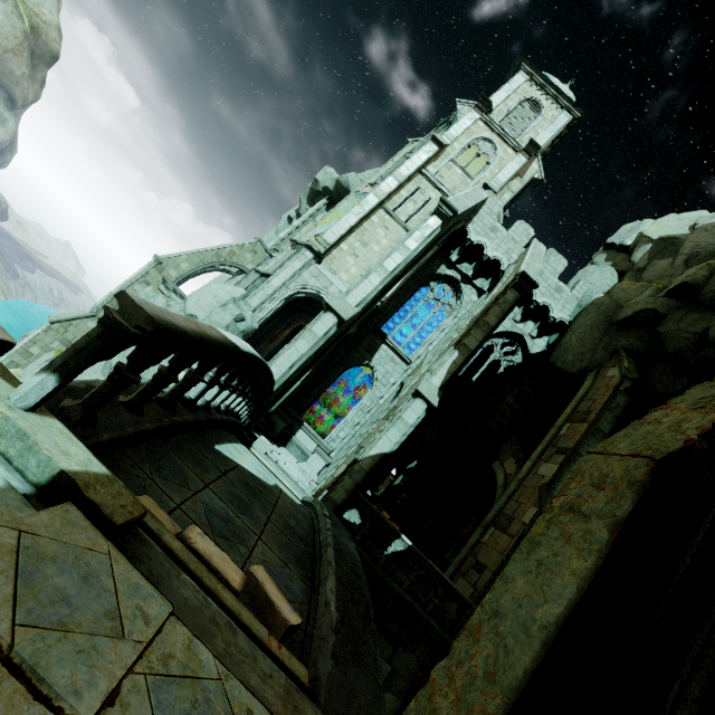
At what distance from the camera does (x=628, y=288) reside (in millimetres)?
17672

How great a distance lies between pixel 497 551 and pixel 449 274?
13.7 meters

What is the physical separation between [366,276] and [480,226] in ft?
32.1

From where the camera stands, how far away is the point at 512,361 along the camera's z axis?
19625 mm

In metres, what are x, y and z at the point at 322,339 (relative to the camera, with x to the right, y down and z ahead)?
(-1.20, -0.63, 12.20)

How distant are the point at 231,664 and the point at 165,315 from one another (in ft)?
8.41

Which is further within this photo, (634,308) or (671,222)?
(671,222)

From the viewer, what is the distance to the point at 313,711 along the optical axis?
2.55 metres

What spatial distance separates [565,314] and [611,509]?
63.2 ft

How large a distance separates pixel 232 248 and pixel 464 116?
1707 centimetres

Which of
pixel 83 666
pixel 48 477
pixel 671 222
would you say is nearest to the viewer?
pixel 83 666

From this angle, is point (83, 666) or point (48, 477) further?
point (48, 477)

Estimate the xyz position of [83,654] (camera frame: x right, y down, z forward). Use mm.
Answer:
(-1096, 1185, 1429)

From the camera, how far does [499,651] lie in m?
2.53

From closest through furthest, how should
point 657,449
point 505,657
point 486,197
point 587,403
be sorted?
point 505,657
point 657,449
point 587,403
point 486,197

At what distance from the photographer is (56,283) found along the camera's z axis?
62.3 m

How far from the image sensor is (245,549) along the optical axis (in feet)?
13.1

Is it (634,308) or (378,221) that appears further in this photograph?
(378,221)

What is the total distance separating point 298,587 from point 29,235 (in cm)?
10389

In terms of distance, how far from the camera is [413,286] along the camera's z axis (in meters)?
19.5

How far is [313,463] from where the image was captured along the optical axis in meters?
16.5

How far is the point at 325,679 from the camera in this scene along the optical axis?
288 cm

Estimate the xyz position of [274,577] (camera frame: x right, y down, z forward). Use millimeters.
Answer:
(-929, 2449, 3988)
